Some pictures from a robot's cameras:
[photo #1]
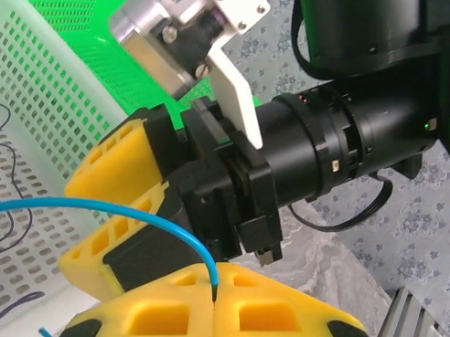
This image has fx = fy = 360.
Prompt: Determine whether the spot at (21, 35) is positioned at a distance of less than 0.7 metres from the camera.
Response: Yes.

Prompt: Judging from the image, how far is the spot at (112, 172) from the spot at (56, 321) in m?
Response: 0.084

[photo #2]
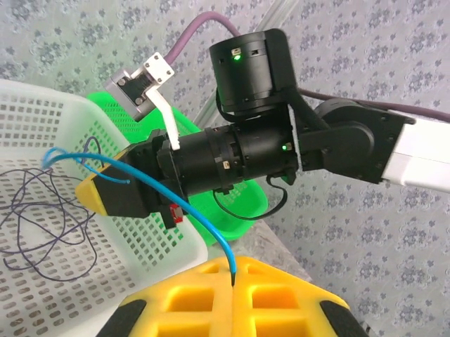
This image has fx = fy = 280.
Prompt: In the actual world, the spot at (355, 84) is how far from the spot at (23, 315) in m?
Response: 0.755

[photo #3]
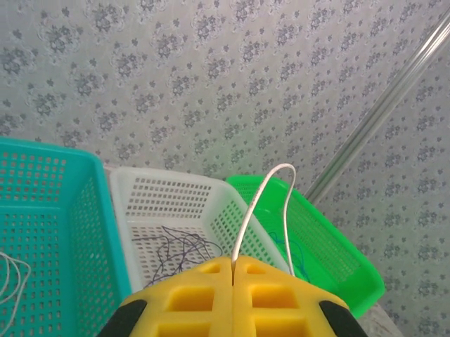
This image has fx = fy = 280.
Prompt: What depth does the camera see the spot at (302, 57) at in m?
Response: 0.666

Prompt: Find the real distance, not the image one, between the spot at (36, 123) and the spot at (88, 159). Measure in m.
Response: 0.194

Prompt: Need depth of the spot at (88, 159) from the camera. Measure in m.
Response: 0.448

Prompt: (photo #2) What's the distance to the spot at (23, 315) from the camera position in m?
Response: 0.273

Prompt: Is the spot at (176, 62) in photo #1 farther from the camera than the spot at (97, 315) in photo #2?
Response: No.

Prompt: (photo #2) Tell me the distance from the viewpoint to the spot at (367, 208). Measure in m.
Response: 0.665

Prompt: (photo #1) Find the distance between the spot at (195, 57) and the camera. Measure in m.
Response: 0.136

